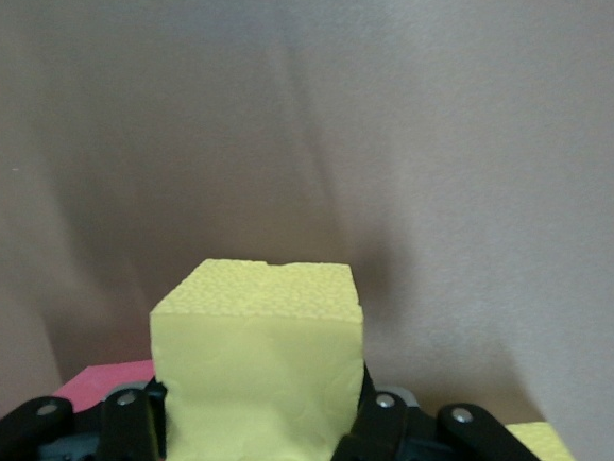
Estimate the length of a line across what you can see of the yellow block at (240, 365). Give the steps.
Real size ≈ 5.8 cm
Edge pixels: (155, 365), (362, 365)
Size in pixels = 362 − 155 = 207 px
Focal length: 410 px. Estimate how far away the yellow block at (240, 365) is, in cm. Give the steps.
Depth = focal length × real size / size in pixels = 410 × 5.8 / 207 = 11.5 cm
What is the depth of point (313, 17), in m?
0.155
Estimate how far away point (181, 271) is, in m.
0.178
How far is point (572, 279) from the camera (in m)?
0.155
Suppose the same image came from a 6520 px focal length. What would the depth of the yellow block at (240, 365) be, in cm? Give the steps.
Depth = focal length × real size / size in pixels = 6520 × 5.8 / 207 = 182.7 cm
